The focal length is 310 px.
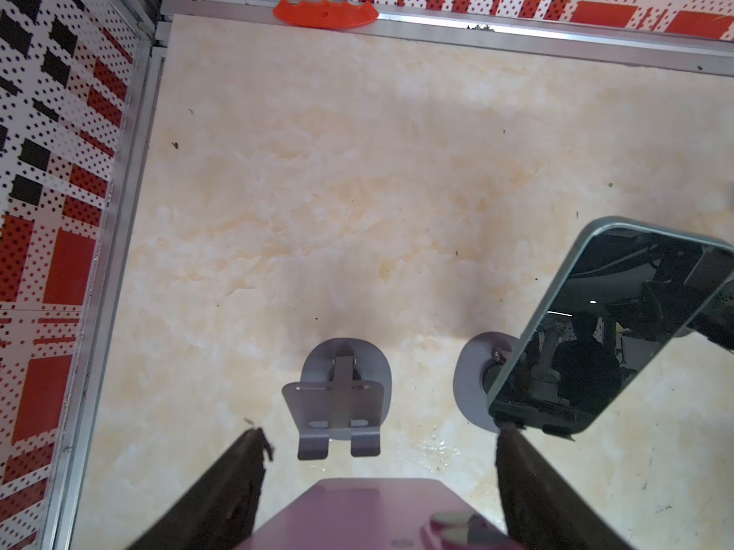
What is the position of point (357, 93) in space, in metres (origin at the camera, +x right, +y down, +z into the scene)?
(-0.009, -0.177, 0.322)

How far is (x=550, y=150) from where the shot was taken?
31.2 cm

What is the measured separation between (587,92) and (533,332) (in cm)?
29.6

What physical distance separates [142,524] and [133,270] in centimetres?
20.6

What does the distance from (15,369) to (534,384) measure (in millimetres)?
426

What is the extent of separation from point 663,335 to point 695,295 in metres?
0.026

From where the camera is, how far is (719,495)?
270 millimetres

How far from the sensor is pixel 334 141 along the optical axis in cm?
31.6

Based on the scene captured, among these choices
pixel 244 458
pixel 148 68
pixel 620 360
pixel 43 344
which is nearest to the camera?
pixel 244 458

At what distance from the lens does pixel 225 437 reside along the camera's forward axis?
11.13 inches

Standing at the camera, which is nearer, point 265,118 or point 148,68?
point 265,118

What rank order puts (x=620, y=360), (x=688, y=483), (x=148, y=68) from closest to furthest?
(x=620, y=360) → (x=688, y=483) → (x=148, y=68)

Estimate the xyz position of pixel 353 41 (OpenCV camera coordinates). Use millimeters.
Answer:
(-13, -234, 329)

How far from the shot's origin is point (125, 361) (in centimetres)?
29.2

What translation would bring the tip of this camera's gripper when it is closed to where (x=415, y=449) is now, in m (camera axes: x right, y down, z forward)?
(0.041, 0.097, 0.185)

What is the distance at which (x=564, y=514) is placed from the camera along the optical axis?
6.1cm

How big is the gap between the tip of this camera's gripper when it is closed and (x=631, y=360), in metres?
0.169

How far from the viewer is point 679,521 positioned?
0.268m

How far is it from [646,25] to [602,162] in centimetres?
19.6

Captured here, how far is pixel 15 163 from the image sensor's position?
27.2 centimetres

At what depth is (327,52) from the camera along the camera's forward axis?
32.8 cm

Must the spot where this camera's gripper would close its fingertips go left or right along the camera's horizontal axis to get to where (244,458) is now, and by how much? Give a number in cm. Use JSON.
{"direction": "left", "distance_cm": 3.5}

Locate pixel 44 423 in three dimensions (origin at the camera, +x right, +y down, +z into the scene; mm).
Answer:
(-311, 134, 316)

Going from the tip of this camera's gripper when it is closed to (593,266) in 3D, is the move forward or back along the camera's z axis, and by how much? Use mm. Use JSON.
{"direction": "forward", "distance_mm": 50}

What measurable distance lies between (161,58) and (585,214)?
0.479 metres

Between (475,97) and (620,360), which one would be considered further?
(475,97)
